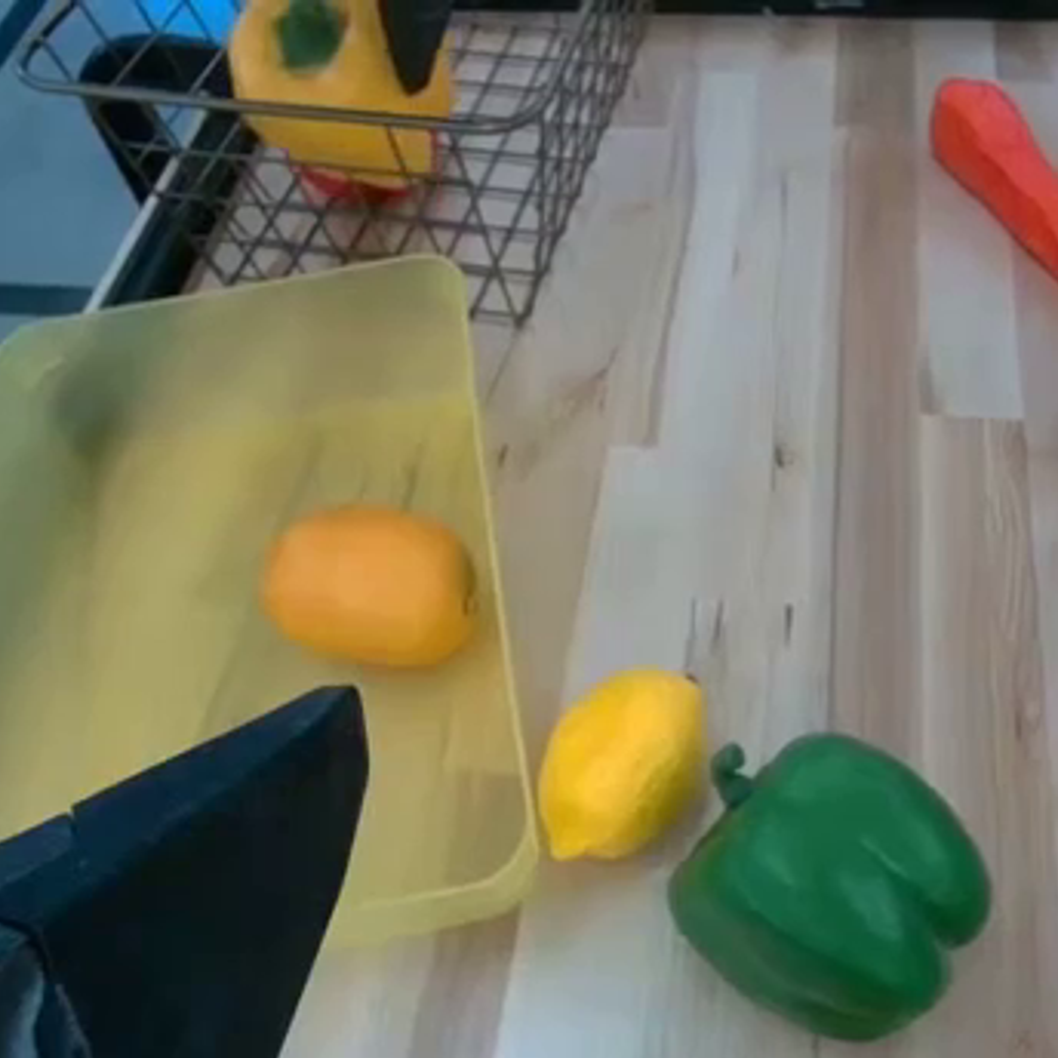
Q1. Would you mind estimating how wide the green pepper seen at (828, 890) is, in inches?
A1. 2.8in.

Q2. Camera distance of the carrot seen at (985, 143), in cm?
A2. 47.3cm.

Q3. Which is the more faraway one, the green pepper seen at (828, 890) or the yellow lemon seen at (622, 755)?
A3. The yellow lemon.

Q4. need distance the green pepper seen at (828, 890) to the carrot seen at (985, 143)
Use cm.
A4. 37.4cm.

